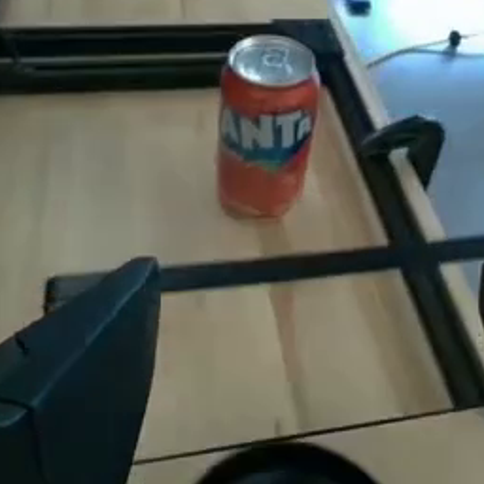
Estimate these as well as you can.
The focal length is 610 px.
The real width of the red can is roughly 62 mm.
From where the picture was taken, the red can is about 377 mm away.
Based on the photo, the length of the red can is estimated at 127 mm.
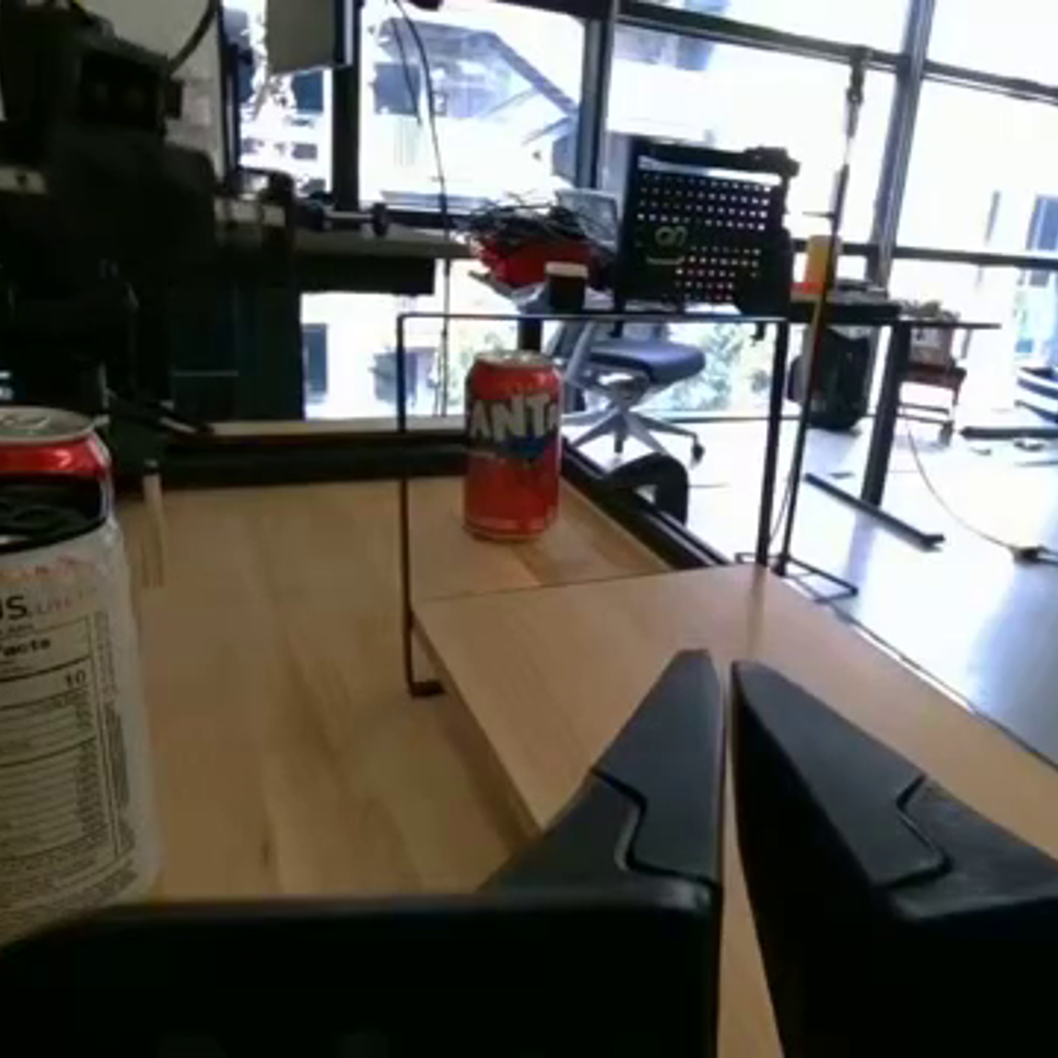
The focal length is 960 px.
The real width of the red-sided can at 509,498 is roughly 60 mm.
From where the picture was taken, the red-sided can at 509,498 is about 638 mm away.
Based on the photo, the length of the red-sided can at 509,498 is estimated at 124 mm.
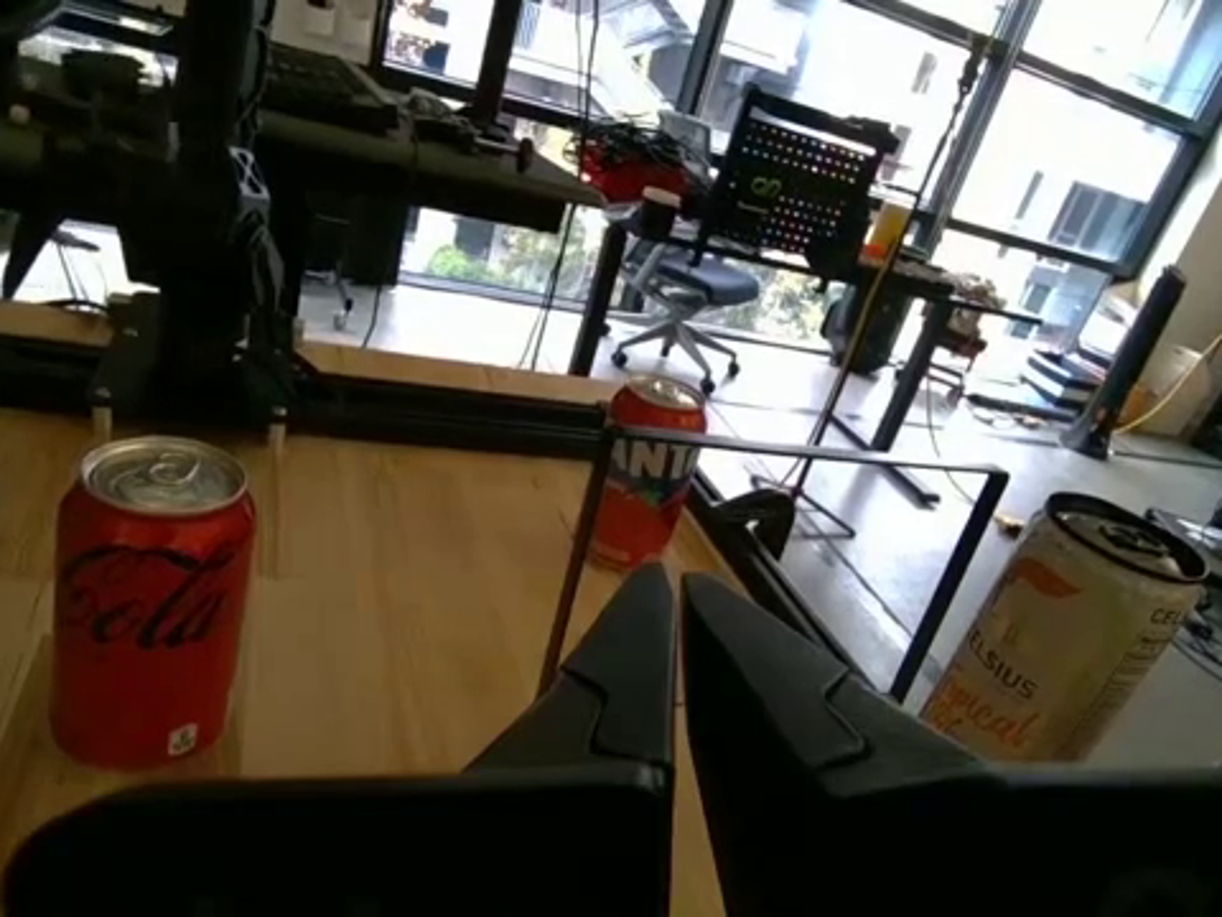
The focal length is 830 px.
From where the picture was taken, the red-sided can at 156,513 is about 281 mm away.
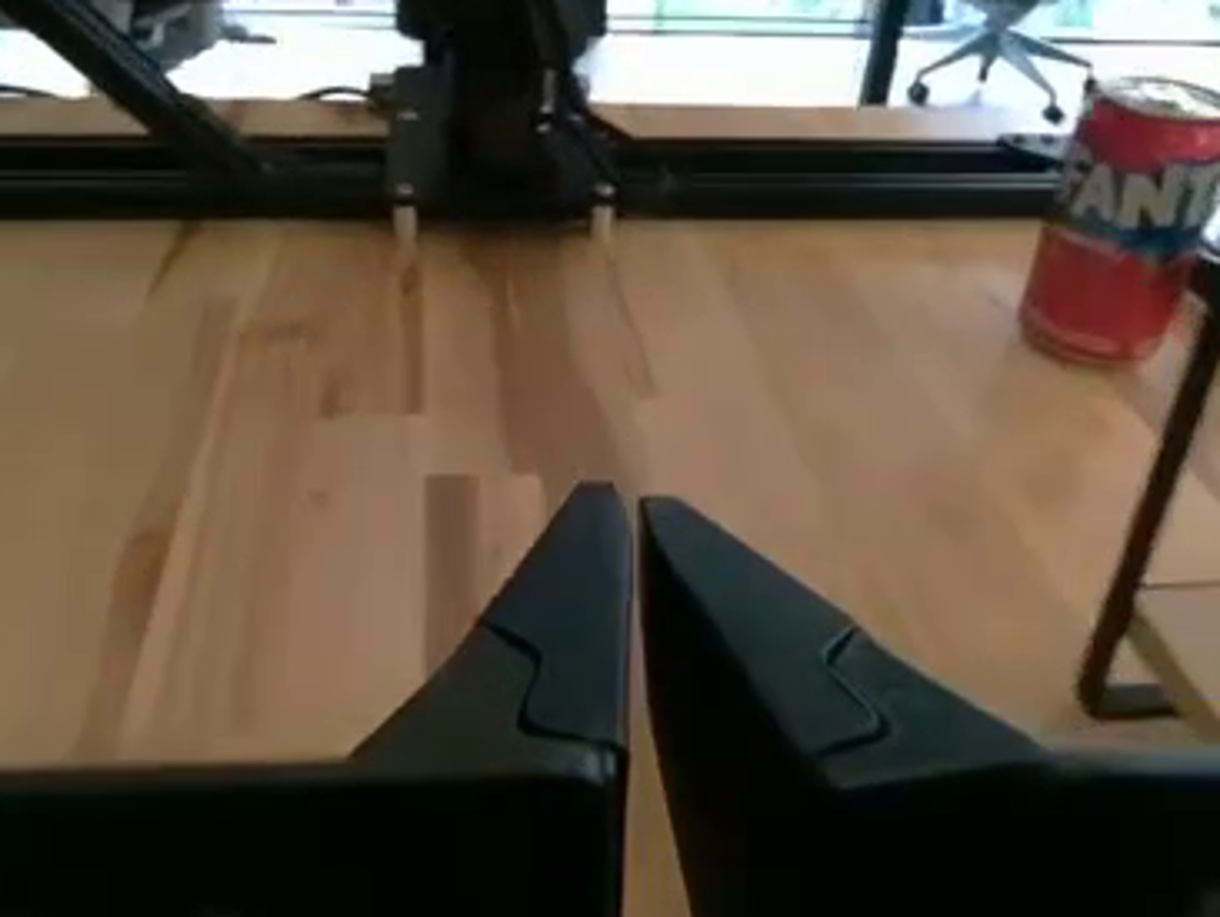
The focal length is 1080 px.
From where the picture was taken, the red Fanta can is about 449 mm away.
